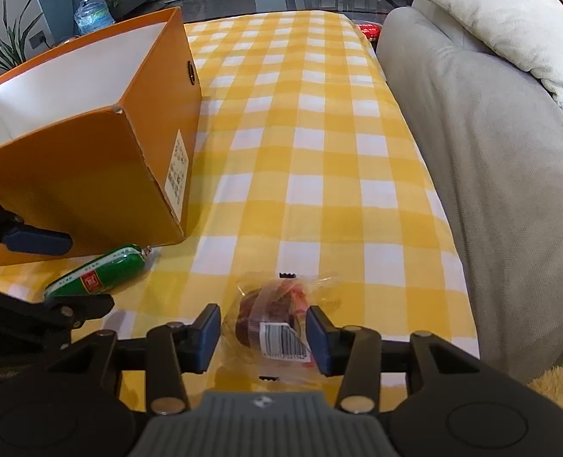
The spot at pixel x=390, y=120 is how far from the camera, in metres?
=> 0.298
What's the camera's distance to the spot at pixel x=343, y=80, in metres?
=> 0.349
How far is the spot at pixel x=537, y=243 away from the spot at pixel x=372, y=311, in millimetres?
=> 230
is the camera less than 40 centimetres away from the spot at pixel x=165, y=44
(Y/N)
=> Y.
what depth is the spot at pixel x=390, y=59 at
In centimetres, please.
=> 66.3
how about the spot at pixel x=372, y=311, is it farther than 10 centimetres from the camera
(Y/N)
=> Y.
